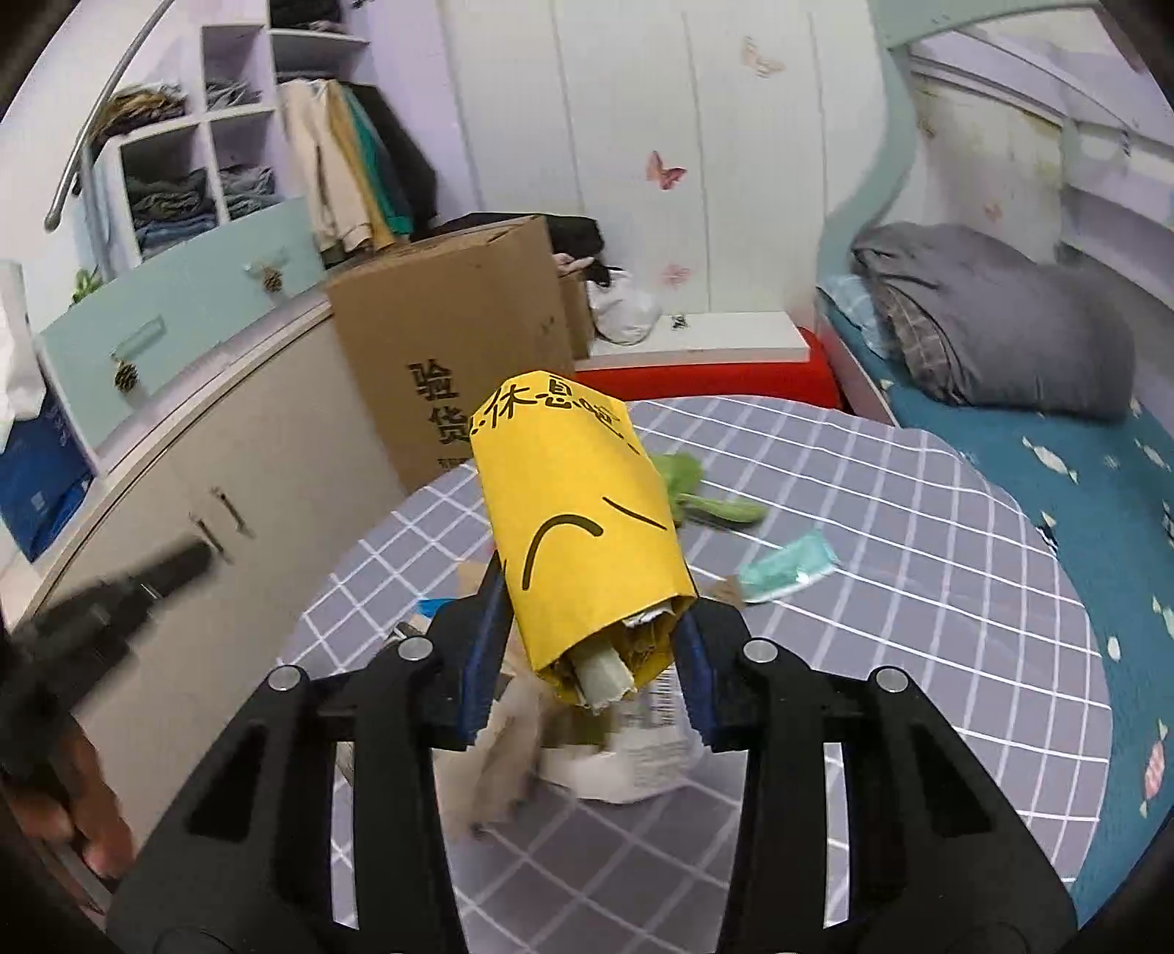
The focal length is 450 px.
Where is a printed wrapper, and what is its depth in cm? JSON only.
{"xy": [585, 534], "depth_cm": 9.2}
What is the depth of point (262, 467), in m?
0.726
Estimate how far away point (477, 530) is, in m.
0.325
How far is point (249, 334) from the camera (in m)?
0.766
